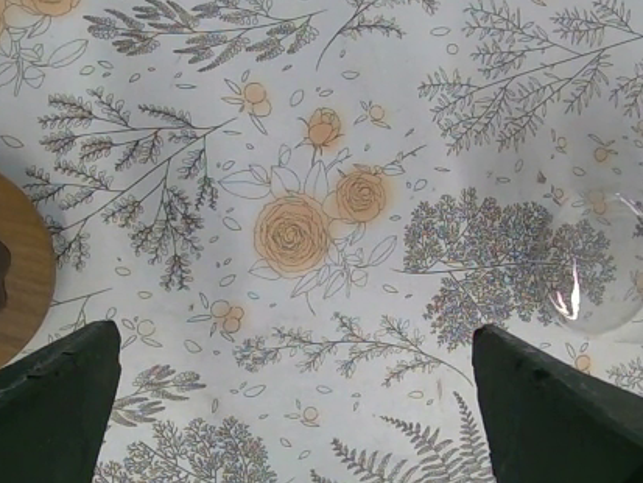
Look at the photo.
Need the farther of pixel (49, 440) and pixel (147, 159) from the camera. Pixel (147, 159)
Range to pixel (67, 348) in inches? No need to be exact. About 5 inches
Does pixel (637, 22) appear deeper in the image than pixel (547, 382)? Yes
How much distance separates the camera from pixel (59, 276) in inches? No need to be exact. About 11 inches
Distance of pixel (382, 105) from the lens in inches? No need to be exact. About 12 inches
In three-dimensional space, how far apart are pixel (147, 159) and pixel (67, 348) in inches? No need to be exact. About 7 inches
